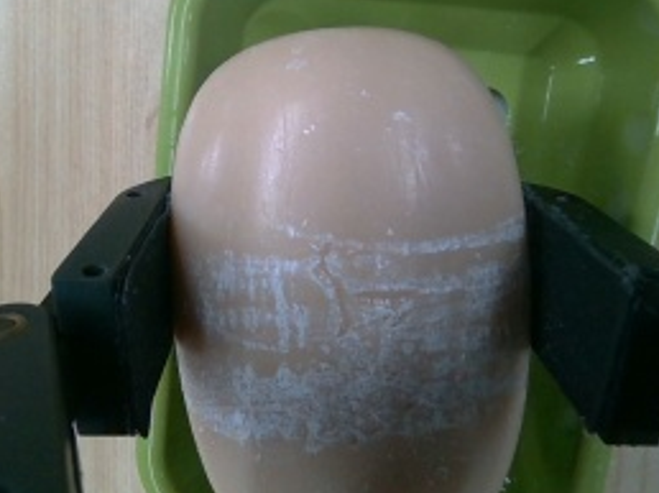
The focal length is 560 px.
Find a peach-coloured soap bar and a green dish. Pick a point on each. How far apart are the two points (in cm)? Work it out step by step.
Peach-coloured soap bar: at (351, 220), depth ≈ 6.7 cm
Green dish: at (565, 6), depth ≈ 10.1 cm
Difference in the image plane ≈ 5.8 cm
Depth difference = 10.1 - 6.7 = 3.4 cm
Distance = sqrt(difference in the image plane^2 + depth difference^2) = sqrt(5.8^2 + 3.4^2) = 6.7 cm
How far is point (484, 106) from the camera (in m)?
0.07
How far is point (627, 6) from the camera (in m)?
0.09
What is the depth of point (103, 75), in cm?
14.2
